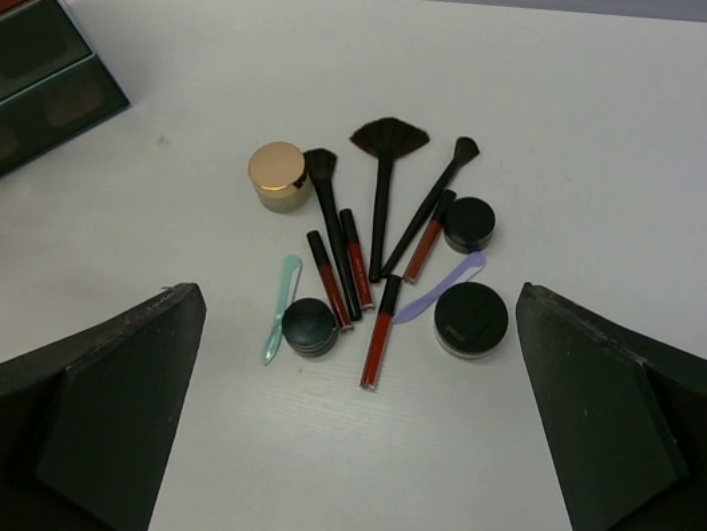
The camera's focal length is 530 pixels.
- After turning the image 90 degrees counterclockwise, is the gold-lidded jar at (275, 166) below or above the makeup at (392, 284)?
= below
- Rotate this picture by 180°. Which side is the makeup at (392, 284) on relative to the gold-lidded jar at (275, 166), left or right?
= left
